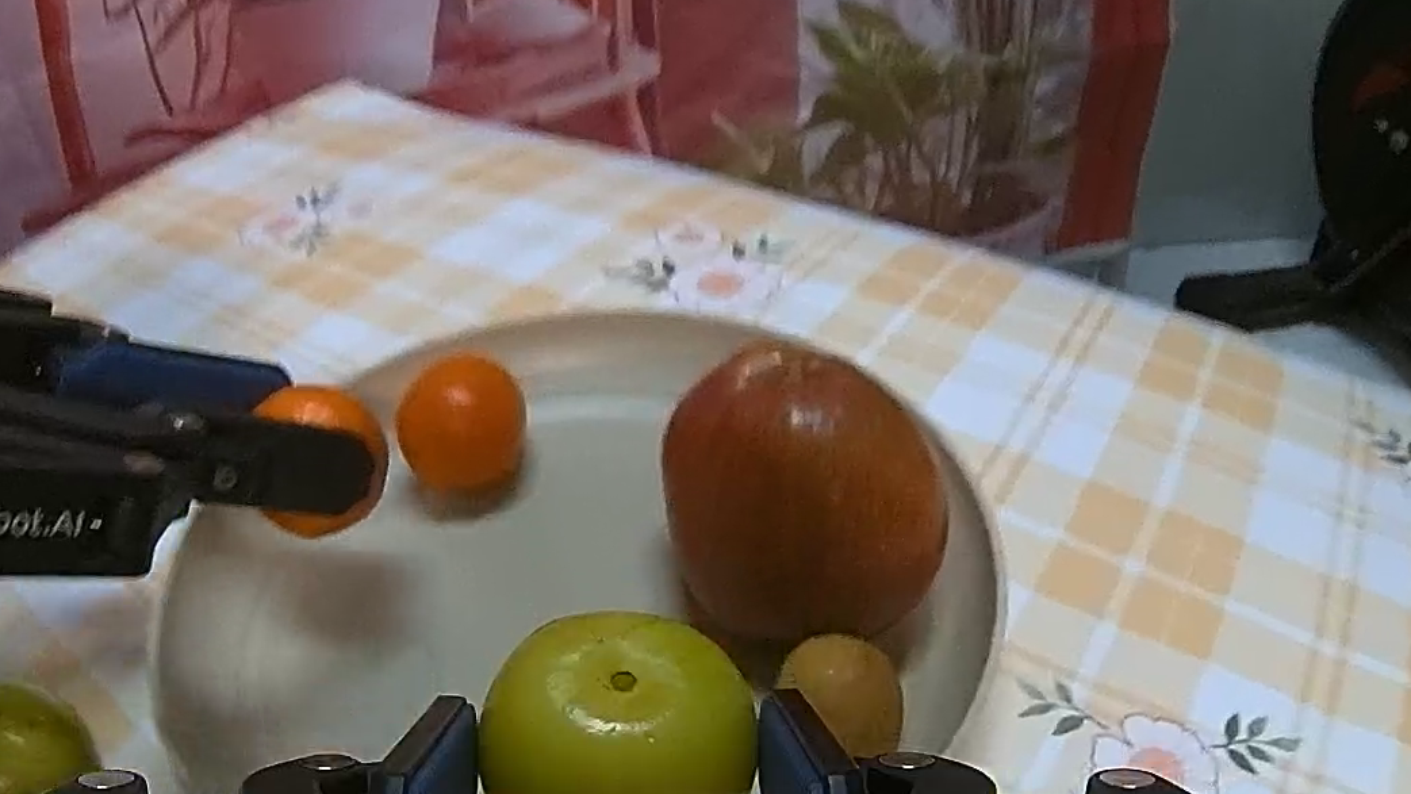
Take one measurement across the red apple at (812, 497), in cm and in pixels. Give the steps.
Real span ≈ 6.3 cm
Edge pixels: (664, 489), (950, 505)
Apparent span = √((950 − 664)² + (505 − 489)²) = 286 px
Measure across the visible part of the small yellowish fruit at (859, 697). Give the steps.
Real span ≈ 2.7 cm
Edge pixels: (801, 644), (900, 735)
Apparent span = √((900 − 801)² + (735 − 644)²) = 134 px
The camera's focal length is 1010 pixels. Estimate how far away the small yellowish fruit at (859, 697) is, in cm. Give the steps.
Distance = focal length × real span ÷ apparent span = 1010 × 2.7 ÷ 134 = 20.4 cm
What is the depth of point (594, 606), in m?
0.24
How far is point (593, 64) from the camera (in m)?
0.67
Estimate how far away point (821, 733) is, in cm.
12.1
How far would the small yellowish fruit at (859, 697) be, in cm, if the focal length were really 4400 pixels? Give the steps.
Distance = focal length × real span ÷ apparent span = 4400 × 2.7 ÷ 134 = 88.7 cm
